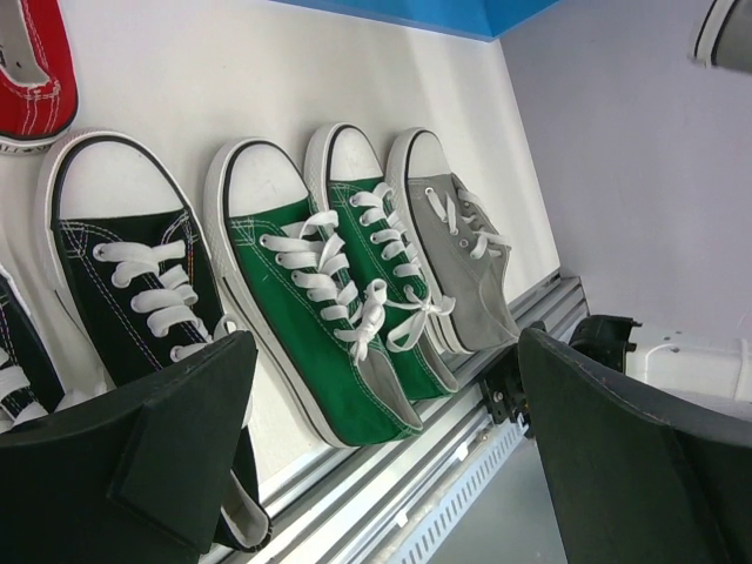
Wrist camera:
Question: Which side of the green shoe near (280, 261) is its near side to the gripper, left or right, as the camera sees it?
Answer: right

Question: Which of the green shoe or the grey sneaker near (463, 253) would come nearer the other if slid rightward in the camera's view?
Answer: the green shoe

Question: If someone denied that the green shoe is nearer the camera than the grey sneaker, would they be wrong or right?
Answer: wrong

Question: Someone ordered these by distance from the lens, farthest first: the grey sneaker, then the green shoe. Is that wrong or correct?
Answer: correct

